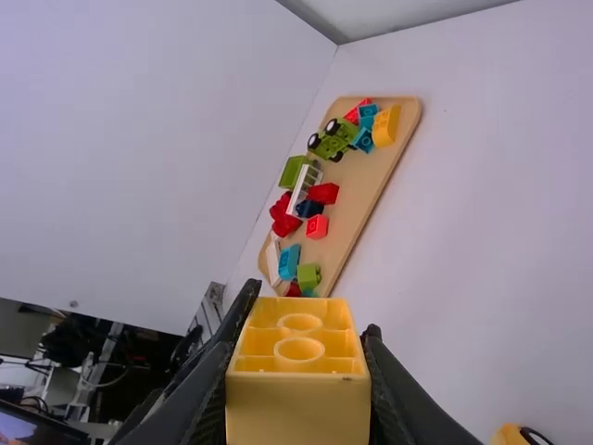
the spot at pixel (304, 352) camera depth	92 mm
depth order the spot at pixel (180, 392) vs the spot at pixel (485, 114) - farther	the spot at pixel (485, 114)
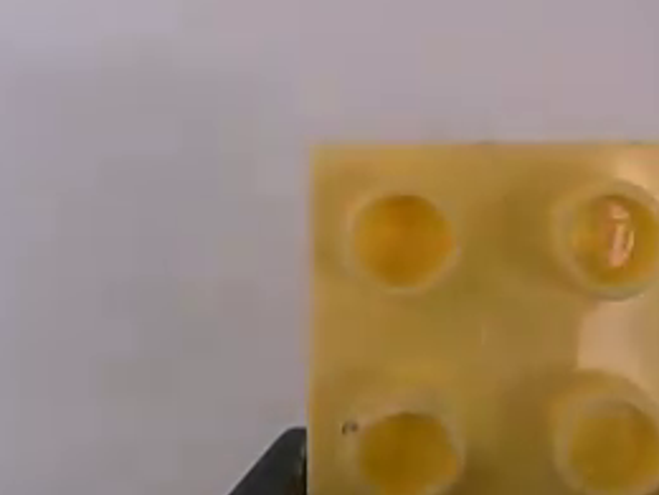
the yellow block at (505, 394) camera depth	80 mm
